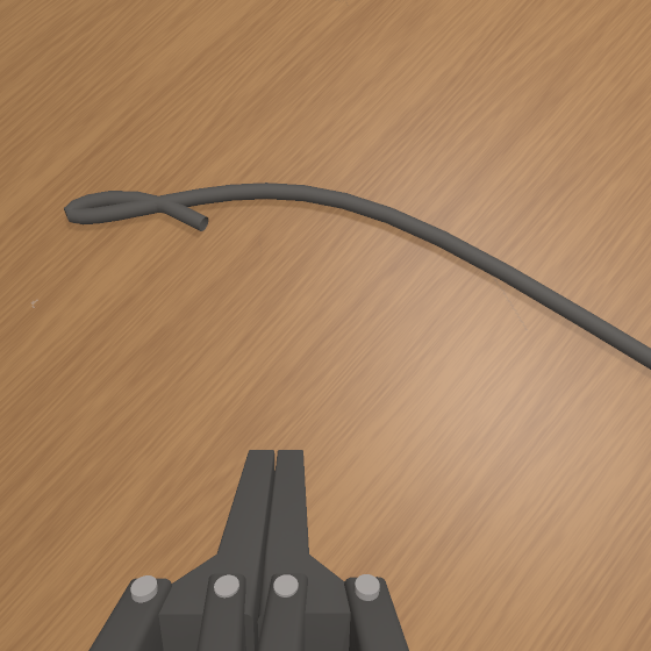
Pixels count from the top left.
Query: Quick one: is the spot at (x=392, y=15) leftward of the tool tip?
Result: no
Query: Please give the horizontal and the vertical move that line up the jaws with the spot at (x=257, y=202). Round it.
Result: That's 1 cm left and 7 cm up.
Query: how far ahead along the gripper direction is the spot at (x=466, y=384)
Round it.
Result: Roughly 4 cm ahead of the tips.
Query: The spot at (x=466, y=384) sideways from the fingers: how far? Round it.
Result: It's 7 cm right.
